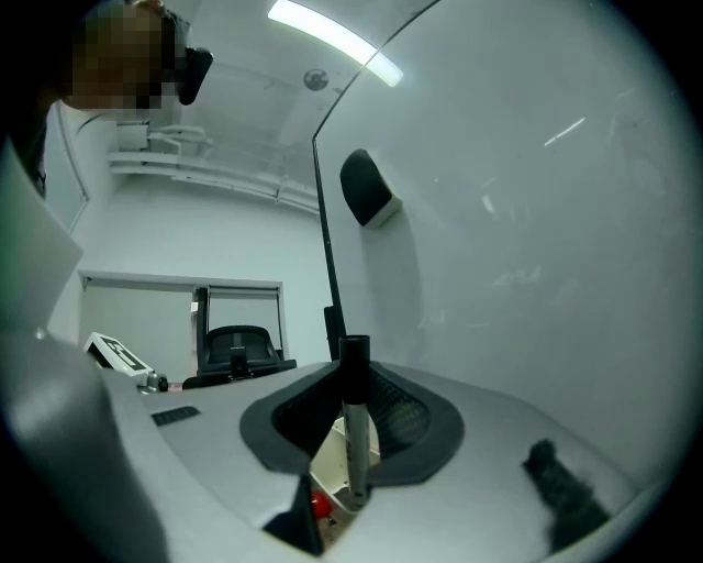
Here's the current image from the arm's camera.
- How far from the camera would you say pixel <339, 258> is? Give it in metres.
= 0.267
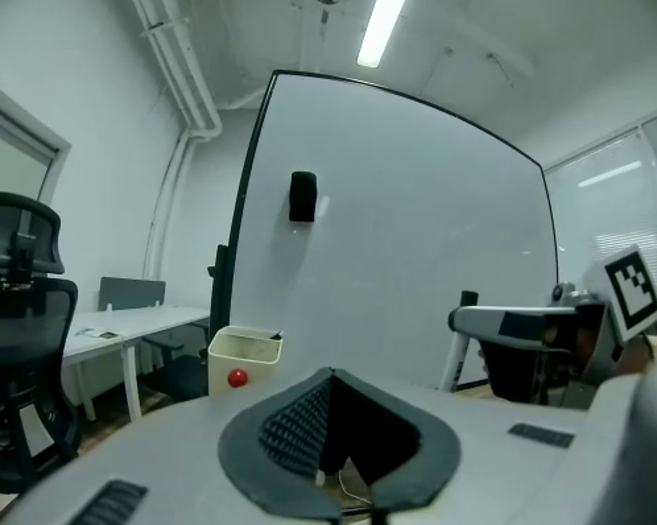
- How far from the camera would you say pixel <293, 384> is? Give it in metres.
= 0.085
